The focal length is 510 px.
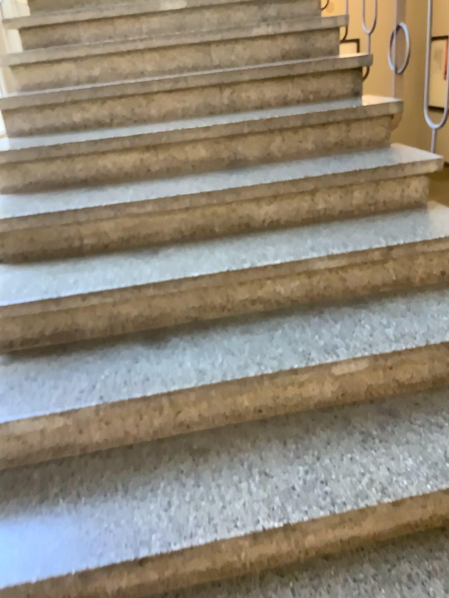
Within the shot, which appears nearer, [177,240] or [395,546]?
[395,546]

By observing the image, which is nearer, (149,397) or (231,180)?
(149,397)

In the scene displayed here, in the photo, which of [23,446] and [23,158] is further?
[23,158]

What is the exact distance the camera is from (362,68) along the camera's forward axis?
2.12 meters

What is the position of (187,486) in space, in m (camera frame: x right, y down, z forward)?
(-0.08, 0.44, 1.16)

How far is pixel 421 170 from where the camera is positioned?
177 centimetres

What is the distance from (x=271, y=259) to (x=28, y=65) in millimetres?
1647

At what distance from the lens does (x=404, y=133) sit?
1.93 m

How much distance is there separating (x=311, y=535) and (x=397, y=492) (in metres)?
0.21

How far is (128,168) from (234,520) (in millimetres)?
1334

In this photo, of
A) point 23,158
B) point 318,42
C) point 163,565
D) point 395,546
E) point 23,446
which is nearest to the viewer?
point 163,565

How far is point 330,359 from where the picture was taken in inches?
50.2

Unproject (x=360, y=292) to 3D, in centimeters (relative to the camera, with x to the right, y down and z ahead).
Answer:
(42, 0, 157)

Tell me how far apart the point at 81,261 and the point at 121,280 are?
273 millimetres

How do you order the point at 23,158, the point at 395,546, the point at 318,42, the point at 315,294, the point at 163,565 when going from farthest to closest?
1. the point at 318,42
2. the point at 23,158
3. the point at 315,294
4. the point at 395,546
5. the point at 163,565

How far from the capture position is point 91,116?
6.84 ft

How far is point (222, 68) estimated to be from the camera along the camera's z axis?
2.28 m

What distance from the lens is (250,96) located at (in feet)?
7.08

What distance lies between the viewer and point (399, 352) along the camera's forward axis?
1.31 m

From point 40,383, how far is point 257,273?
0.67 meters

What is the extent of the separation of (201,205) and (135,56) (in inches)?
42.1

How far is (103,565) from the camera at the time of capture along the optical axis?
3.34ft

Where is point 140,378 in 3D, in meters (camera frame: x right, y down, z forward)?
(-0.21, 0.22, 1.28)
